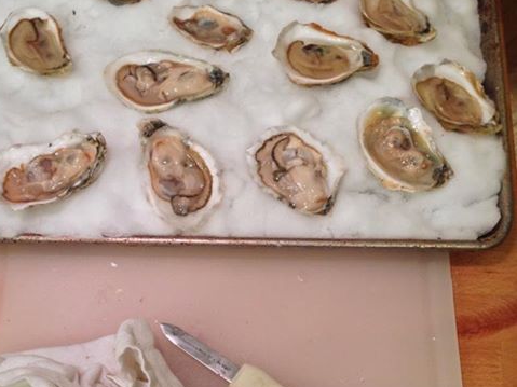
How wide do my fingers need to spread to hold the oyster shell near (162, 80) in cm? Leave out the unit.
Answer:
5.0
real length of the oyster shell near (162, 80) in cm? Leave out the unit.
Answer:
10.3
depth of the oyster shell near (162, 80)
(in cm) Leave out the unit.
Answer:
91.8
